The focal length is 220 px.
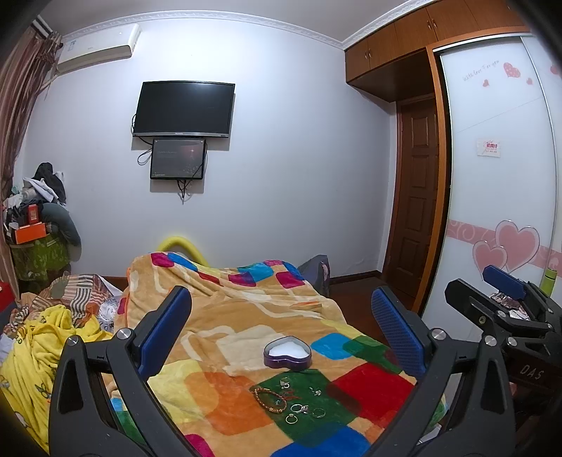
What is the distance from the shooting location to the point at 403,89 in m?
1.545

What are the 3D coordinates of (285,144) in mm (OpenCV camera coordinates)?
(29, -662, 1650)

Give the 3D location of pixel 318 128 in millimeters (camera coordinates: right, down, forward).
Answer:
(318, -853, 1723)

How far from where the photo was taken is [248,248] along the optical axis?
5.613ft

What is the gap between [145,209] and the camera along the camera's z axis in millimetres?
1363

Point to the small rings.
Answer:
[296, 408]

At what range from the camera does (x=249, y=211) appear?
1.656m

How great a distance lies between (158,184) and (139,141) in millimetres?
370

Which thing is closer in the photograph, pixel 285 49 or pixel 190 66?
pixel 190 66

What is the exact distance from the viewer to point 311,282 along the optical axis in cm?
163.7

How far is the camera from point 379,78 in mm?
1476

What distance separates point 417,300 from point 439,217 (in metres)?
0.535

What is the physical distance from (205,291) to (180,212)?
93.1 cm

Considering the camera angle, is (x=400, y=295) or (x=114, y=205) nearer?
(x=114, y=205)

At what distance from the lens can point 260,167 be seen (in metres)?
1.620

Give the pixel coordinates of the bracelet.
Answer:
[270,399]

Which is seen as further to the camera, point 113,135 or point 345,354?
point 113,135

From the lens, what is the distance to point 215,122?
4.468 feet

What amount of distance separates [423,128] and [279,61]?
149.4cm
